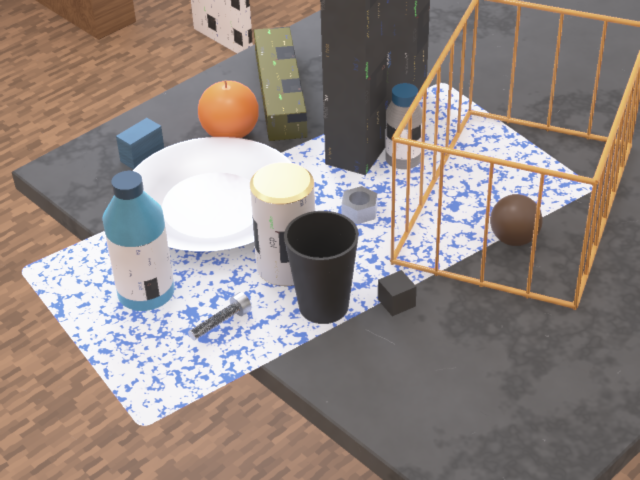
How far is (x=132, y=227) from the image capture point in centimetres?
117.0

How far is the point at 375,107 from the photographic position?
1366mm

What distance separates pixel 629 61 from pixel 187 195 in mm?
624

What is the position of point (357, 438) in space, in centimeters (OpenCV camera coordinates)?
(3.5, 18.6, 110.7)

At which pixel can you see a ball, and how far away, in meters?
(514, 219), 1.263 meters

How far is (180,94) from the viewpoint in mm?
1539

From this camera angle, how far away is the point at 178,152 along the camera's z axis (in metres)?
1.413

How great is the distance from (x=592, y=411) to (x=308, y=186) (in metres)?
0.354

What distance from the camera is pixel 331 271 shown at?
1160mm

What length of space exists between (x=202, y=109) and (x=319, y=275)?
1.169 feet

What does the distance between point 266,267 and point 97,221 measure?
0.750ft

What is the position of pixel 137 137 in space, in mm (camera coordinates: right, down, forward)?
(-217, -122, 1406)

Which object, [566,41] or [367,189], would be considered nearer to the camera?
[367,189]

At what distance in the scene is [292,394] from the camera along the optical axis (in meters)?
1.158

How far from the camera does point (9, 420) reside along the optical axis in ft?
6.805

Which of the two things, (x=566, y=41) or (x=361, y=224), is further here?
(x=566, y=41)

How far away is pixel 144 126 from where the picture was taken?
1422 mm
